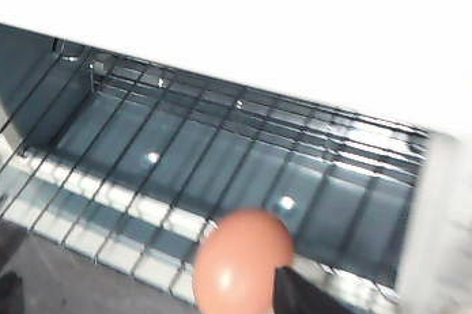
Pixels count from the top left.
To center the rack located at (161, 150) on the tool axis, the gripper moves 1.0 centimetres to the right and 9.5 centimetres down.
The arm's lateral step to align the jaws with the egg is 4.8 centimetres to the right.
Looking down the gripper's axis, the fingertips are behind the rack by 31.1 centimetres.
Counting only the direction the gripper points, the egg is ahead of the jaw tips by 14.9 centimetres.
